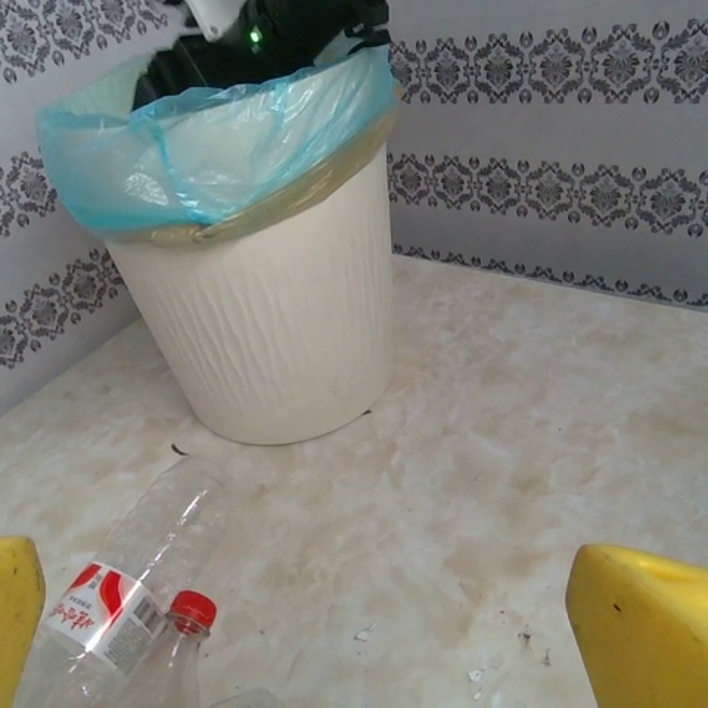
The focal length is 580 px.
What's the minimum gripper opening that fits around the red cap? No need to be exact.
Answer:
3 centimeters
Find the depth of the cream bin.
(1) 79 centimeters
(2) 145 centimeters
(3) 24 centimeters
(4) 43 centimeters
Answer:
4
